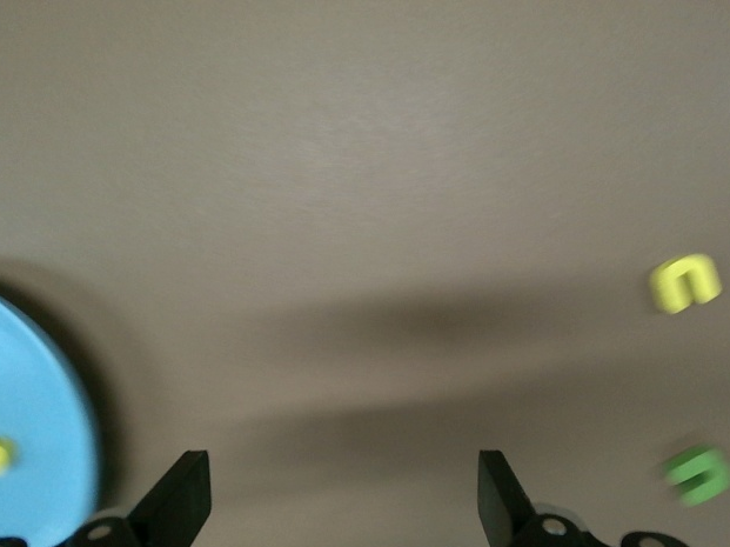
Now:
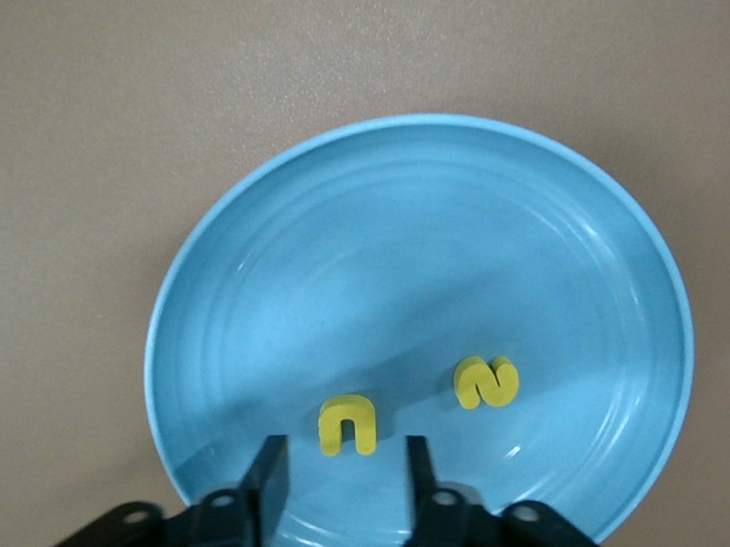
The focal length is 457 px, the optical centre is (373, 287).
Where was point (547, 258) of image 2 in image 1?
[39, 376]
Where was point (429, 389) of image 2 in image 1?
out of view
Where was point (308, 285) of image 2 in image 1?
out of view
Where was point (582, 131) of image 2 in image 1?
[83, 299]
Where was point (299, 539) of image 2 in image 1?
out of view
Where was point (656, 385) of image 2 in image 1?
[79, 489]
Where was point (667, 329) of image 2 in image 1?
[85, 450]
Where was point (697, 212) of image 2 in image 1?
[159, 375]
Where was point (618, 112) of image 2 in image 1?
[108, 294]
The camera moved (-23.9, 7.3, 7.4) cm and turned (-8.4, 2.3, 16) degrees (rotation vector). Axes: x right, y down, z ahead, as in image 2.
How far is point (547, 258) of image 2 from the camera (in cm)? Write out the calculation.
Match in image 1: (39, 376)
Lens distortion: small
Corrected for the turn = (39, 376) rotated by (8.4, -2.3, -16) degrees = (50, 401)
Shift in x = 50 − 547 = -497 px
Pixels from centre = 50 − 373 = -323 px
Depth = (focal length × move right − pixels from centre × move ahead) / shift = (457 × (-23.9) − (-323) × 7.4) / (-497) = (-10922.3 − (-2390.2)) / (-497) = -8532.1 / (-497) = 17.2 cm
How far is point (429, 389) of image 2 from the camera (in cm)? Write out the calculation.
Match in image 1: out of view, so can't triangulate
Depth ≈ 18.5 cm
